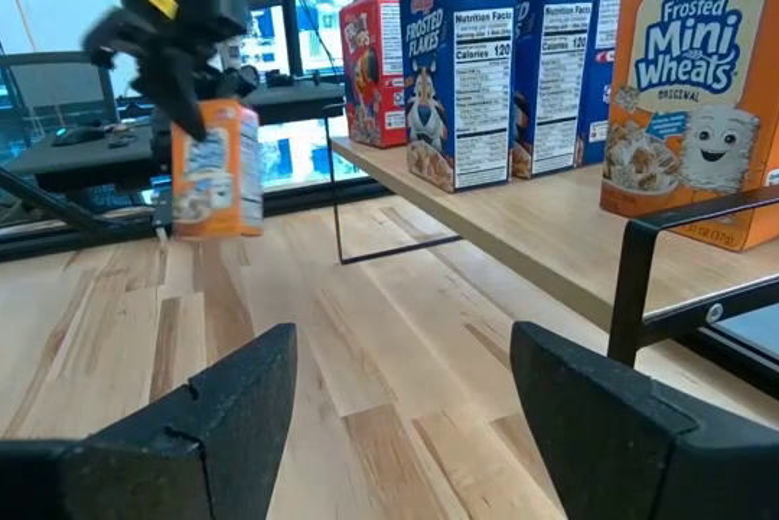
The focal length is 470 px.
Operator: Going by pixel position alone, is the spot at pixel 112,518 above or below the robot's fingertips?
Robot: The spot at pixel 112,518 appears below the robot's fingertips in the image.
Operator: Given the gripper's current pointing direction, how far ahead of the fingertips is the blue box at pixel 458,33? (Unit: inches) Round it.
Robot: About 7 in, forward only.
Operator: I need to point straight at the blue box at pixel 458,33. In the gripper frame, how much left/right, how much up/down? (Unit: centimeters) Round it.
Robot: Move 4 cm to the right and 8 cm up.
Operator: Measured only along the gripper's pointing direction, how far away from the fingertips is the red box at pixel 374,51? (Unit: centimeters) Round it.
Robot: The red box at pixel 374,51: 35 cm.
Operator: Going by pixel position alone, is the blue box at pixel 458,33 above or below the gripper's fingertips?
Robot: In the photo, the blue box at pixel 458,33 is above the gripper's fingertips.
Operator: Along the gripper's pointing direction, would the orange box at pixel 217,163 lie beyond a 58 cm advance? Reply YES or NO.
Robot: NO
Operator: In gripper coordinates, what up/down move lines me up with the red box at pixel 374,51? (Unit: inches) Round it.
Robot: The TCP, moving up or down in gripper coordinates to center on the red box at pixel 374,51, needs to go 3 in up.
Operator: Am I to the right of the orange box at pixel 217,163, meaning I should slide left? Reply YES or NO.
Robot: YES
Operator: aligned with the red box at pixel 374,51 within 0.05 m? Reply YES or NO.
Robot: NO
